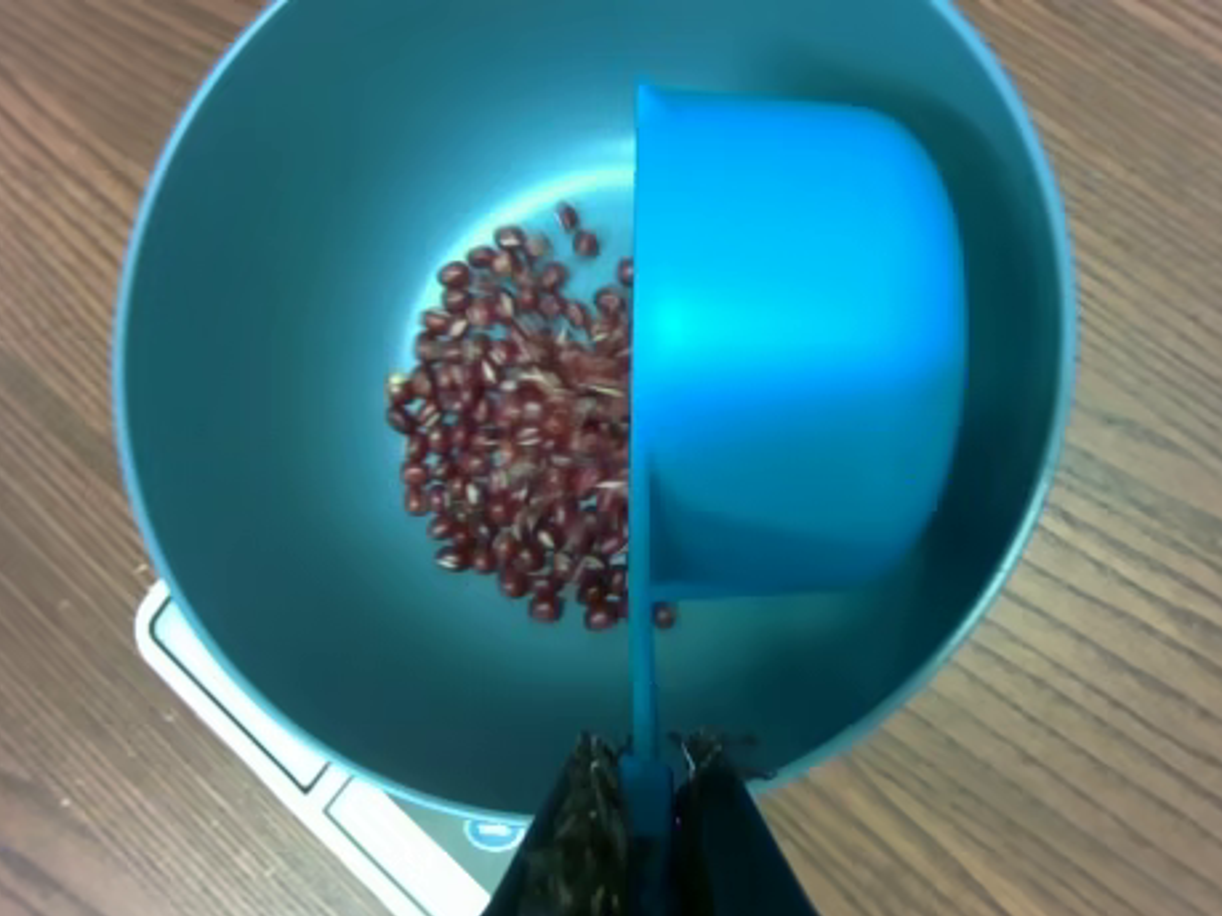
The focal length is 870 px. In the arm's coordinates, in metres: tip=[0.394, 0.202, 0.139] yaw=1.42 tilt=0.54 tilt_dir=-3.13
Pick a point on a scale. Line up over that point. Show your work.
Scale: pixel (429, 856)
Spot straight below the gripper: (716, 679)
Error right in the image ~ -0.078 m
Error up in the image ~ -0.052 m
Image right, in the arm's axes = (cos(yaw), sin(yaw)) = (cos(1.42), sin(1.42)) = (0.150, 0.989)
Image up, in the arm's axes = (-sin(yaw), cos(yaw)) = (-0.989, 0.150)
Move = error right * image right + error up * image up = -0.078 * (0.150, 0.989) + (-0.052) * (-0.989, 0.150) = (0.040, -0.085) m
New position = tip + move = (0.394, 0.202) + (0.040, -0.085) = (0.434, 0.117) m
Length of the move = sqrt(0.040**2 + (-0.085)**2) = 0.094 m
Lined up before moving (within 0.02 m)? 0.094 >= 0.02, so no
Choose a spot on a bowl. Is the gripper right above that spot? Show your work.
Bowl: pixel (366, 145)
Spot straight below the gripper: (716, 679)
Error right in the image ~ -0.077 m
Error up in the image ~ 0.117 m
Image right, in the arm's axes = (cos(yaw), sin(yaw)) = (cos(1.42), sin(1.42)) = (0.150, 0.989)
Image up, in the arm's axes = (-sin(yaw), cos(yaw)) = (-0.989, 0.150)
Move = error right * image right + error up * image up = -0.077 * (0.150, 0.989) + 0.117 * (-0.989, 0.150) = (-0.127, -0.059) m
New position = tip + move = (0.394, 0.202) + (-0.127, -0.059) = (0.267, 0.143) m
Length of the move = sqrt((-0.127)**2 + (-0.059)**2) = 0.140 m
Lined up (within 0.02 m)? 0.140 >= 0.02, so no
